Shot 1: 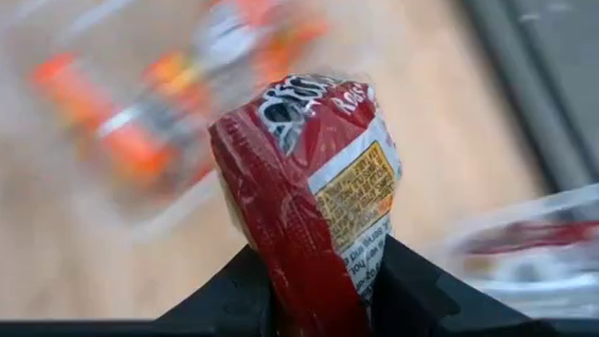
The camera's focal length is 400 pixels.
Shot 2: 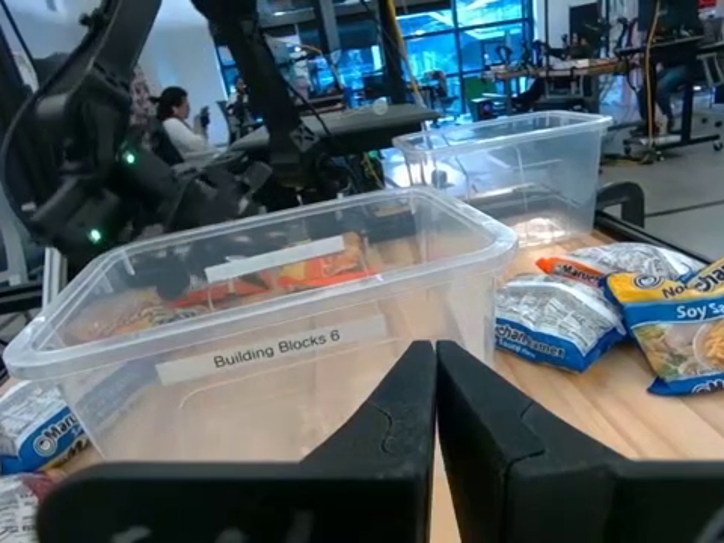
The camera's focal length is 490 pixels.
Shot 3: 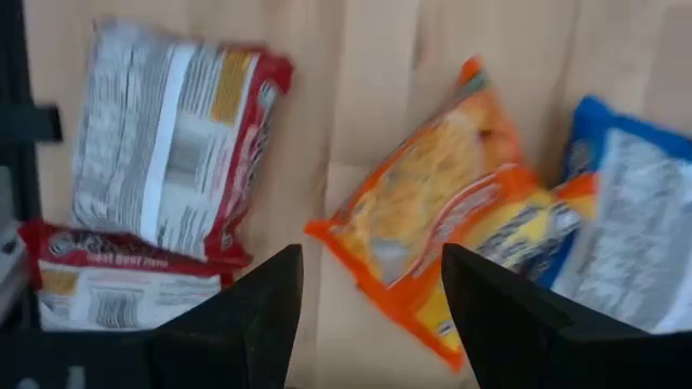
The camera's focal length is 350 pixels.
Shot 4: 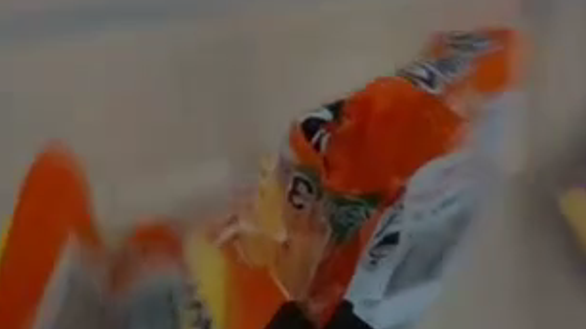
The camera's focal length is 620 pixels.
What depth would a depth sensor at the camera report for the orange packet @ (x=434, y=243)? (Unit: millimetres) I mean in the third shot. 191mm
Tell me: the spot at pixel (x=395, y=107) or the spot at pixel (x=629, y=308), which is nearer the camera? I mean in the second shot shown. the spot at pixel (x=629, y=308)
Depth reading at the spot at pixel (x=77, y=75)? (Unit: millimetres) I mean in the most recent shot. 222mm
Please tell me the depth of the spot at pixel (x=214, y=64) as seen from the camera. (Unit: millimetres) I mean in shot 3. 181mm
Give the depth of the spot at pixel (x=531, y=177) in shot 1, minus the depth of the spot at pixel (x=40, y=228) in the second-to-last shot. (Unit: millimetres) 296mm
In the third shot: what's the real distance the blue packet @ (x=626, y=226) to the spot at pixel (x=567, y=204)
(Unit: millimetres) 39mm
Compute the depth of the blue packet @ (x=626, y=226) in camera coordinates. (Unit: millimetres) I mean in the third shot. 183mm
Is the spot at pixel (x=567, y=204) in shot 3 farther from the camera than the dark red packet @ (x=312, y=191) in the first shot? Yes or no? yes
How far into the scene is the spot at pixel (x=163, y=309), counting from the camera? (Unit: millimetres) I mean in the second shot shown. 372mm
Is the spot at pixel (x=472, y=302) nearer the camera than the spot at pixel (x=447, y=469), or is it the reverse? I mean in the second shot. the spot at pixel (x=447, y=469)
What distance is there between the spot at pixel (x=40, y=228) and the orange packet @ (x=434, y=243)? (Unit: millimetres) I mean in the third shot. 226mm
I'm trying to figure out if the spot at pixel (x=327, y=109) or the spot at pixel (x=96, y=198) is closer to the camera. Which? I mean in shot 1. the spot at pixel (x=327, y=109)
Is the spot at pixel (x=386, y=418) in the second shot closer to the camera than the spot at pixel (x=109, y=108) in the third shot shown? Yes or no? yes
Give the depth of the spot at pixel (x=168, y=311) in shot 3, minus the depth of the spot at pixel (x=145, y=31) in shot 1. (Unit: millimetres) -232mm
